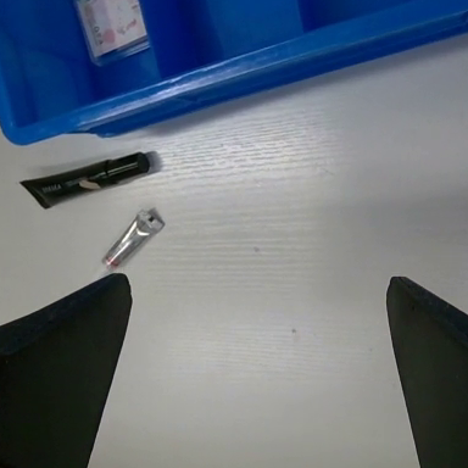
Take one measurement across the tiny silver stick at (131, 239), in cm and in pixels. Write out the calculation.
Real size ≈ 5.5 cm
Edge pixels: (106, 265), (158, 213)
Size in pixels = √((158 − 106)² + (265 − 213)²) = 74 px
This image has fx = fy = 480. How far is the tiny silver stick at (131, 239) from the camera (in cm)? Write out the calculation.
Depth = focal length × real size ÷ size in pixels = 480 × 5.5 ÷ 74 = 35.7 cm
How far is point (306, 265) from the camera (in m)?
0.322
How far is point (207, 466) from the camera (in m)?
0.370
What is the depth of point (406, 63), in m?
0.286
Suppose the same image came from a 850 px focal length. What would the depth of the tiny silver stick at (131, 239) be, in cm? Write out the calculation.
Depth = focal length × real size ÷ size in pixels = 850 × 5.5 ÷ 74 = 63.2 cm
